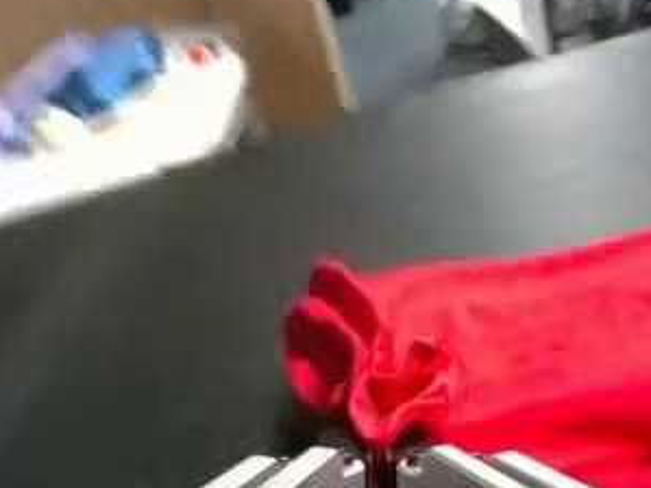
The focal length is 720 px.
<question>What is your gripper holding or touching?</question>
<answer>A bunched-up piece of red fabric</answer>
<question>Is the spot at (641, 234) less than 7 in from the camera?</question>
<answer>no</answer>
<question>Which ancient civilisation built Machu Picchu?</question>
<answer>Machu Picchu was built by the Inca civilisation in the 15th century.</answer>
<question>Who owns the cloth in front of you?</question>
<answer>I can't tell from the photo</answer>
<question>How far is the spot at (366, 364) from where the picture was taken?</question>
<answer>The depth is 10.2 in.</answer>
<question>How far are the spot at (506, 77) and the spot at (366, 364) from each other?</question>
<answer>Around 14.4 in, point to point.</answer>
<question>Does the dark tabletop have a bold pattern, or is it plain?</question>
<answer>The dark tabletop looks plain, with no bold pattern on it.</answer>
